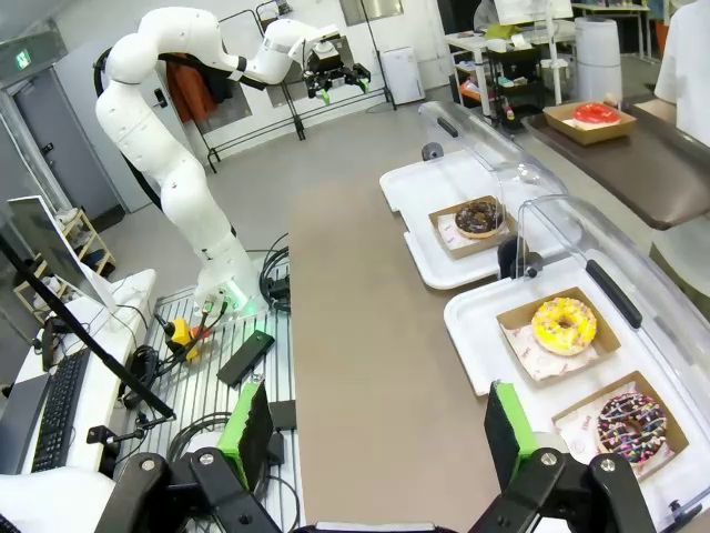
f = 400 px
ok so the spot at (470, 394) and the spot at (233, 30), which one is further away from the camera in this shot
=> spot at (233, 30)
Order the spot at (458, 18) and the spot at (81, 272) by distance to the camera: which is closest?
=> spot at (81, 272)
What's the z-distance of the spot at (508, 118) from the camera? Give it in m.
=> 2.78
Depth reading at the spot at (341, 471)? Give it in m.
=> 0.49
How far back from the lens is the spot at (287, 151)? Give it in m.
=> 3.73
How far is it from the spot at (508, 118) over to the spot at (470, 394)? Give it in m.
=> 2.83
